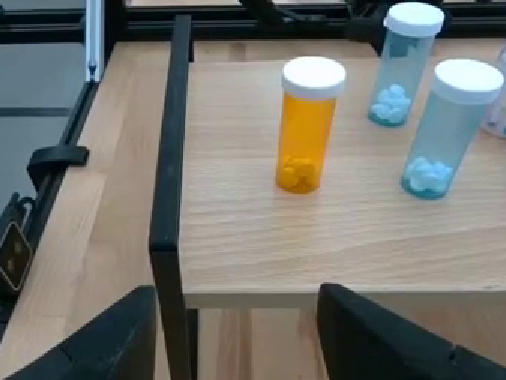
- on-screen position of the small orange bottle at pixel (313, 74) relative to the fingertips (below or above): above
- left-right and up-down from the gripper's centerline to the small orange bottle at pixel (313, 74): right 4.1 cm; up 4.1 cm
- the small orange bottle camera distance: 20.4 cm
